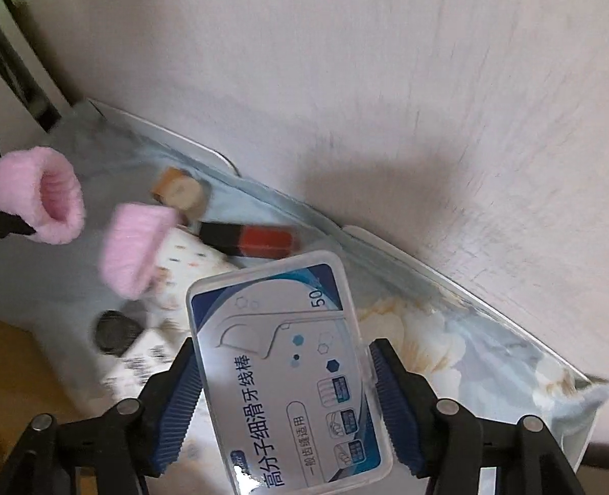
Query: Who's closer to the camera, the spot at (x=228, y=451) or the spot at (x=87, y=410)?
Result: The spot at (x=228, y=451)
Query: Who's closer to the camera, the spotted white cloth seen at (x=189, y=258) or the spot at (x=444, y=422)?
Result: The spot at (x=444, y=422)
Query: Who's closer to the camera, the spot at (x=72, y=380) or the spot at (x=324, y=335)?
Result: The spot at (x=324, y=335)
Query: Who's closer to the camera, the spot at (x=334, y=412) or the tray seen at (x=388, y=248)?
Result: The spot at (x=334, y=412)
Query: Range to the spot at (x=471, y=349)? No need to be exact.
Result: Approx. 22 cm
